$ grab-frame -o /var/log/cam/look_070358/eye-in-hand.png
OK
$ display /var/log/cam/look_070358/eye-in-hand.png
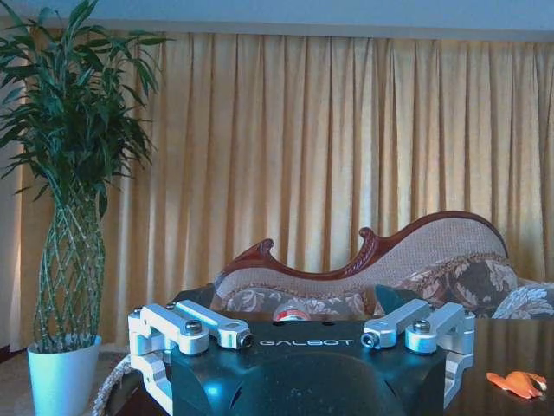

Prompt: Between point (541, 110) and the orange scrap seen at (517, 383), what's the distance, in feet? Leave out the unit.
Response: 9.2

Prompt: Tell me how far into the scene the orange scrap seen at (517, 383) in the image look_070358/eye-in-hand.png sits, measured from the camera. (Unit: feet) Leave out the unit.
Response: 1.4

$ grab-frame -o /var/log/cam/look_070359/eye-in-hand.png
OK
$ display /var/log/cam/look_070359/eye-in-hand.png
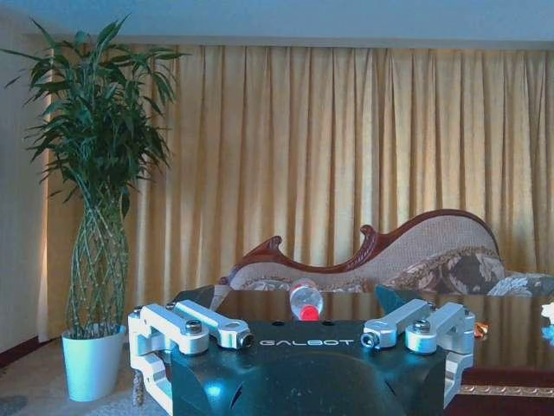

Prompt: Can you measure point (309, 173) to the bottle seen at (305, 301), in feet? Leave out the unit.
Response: 6.7

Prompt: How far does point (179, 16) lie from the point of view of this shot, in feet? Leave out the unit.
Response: 7.2

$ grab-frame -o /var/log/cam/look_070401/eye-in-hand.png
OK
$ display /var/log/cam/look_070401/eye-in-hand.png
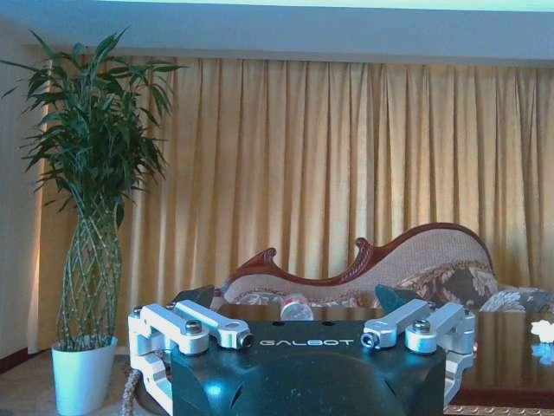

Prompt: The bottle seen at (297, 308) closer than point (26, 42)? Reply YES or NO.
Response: YES

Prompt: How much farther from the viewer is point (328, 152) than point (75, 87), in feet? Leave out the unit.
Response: 2.6

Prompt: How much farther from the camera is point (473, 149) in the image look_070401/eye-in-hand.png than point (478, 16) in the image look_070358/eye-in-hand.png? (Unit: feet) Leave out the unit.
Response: 1.9

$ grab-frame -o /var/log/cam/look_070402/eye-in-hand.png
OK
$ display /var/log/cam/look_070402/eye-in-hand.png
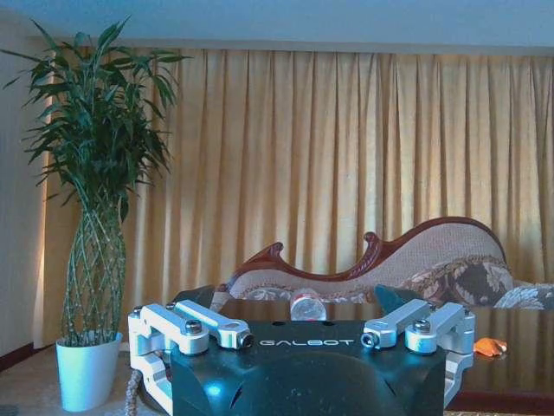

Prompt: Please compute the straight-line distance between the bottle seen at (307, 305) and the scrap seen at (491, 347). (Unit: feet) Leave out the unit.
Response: 1.0

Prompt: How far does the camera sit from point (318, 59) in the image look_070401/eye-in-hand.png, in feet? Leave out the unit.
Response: 8.8

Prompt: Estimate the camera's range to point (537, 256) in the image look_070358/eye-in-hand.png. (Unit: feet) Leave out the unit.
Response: 7.9

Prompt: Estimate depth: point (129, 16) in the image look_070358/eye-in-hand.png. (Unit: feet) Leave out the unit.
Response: 7.2

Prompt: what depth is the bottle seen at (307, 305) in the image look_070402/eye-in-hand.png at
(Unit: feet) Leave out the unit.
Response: 2.1

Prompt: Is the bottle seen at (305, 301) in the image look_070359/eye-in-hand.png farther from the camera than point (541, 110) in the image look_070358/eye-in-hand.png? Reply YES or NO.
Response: NO

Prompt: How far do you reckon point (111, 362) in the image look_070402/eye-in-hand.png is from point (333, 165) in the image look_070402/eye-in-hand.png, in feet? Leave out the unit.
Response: 6.4

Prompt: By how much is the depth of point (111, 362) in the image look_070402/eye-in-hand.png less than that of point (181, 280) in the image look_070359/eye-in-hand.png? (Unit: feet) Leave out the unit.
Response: 2.4

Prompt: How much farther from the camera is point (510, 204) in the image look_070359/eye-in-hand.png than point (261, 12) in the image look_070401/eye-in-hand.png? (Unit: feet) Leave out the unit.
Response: 2.3

